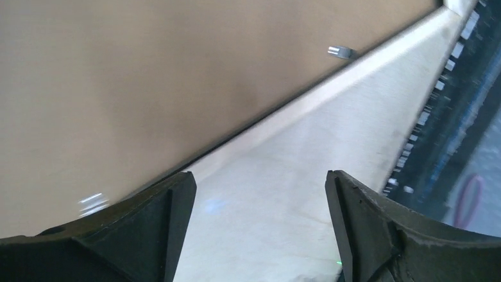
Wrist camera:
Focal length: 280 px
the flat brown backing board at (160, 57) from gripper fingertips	9.5 centimetres.
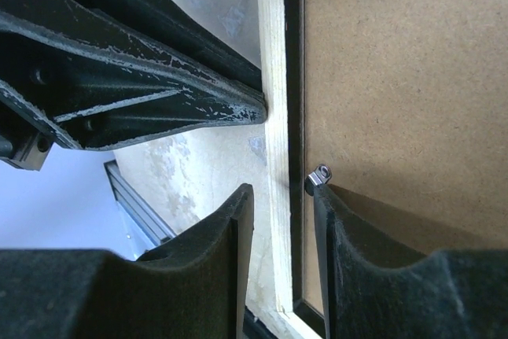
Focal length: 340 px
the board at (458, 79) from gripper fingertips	8.3 centimetres.
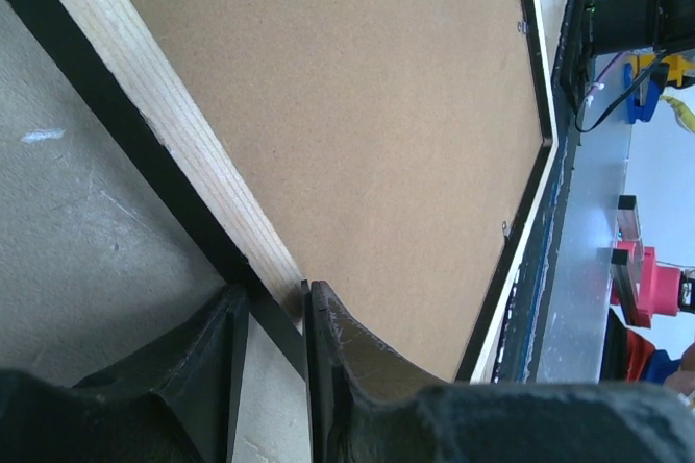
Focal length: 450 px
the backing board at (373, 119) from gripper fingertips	9.1 centimetres.
